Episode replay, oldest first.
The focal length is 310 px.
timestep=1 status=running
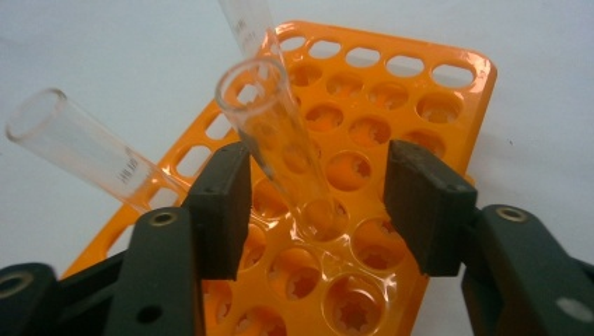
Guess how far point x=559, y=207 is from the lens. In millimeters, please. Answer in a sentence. Point x=559, y=207 is at a depth of 149 millimeters.
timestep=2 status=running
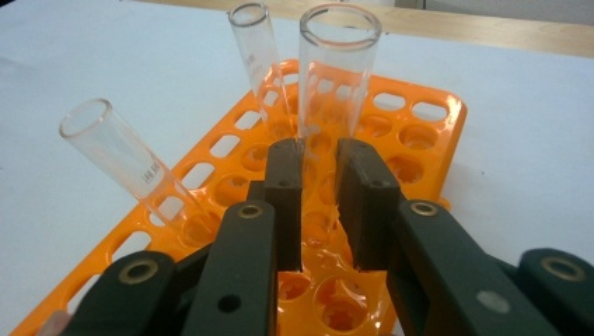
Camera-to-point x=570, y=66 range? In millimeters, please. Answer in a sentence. The distance from the camera to point x=570, y=66 is 244 millimeters.
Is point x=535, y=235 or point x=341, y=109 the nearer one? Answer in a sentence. Comparing point x=535, y=235 and point x=341, y=109, the smaller distance from the camera belongs to point x=341, y=109.
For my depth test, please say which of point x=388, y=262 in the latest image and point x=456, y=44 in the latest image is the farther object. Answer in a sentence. Comparing point x=456, y=44 in the latest image and point x=388, y=262 in the latest image, the more distant object is point x=456, y=44 in the latest image.
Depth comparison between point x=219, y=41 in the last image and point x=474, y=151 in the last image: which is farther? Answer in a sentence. Between point x=474, y=151 in the last image and point x=219, y=41 in the last image, the one that lies farther from the camera is point x=219, y=41 in the last image.
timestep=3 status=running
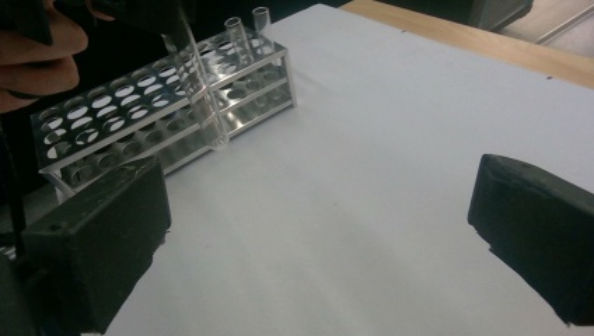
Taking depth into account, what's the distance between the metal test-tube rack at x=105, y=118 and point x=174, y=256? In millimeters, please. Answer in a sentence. The segment joining the metal test-tube rack at x=105, y=118 and point x=174, y=256 has a length of 141 millimeters.
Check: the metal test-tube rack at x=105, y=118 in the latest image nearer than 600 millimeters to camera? Yes.
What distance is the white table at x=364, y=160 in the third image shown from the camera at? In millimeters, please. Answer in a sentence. The white table at x=364, y=160 in the third image shown has a depth from the camera of 290 millimeters.
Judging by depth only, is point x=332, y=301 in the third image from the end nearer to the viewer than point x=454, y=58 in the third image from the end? Yes.
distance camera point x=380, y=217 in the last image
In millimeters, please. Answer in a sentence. From the lens, point x=380, y=217 in the last image is about 246 millimeters away.
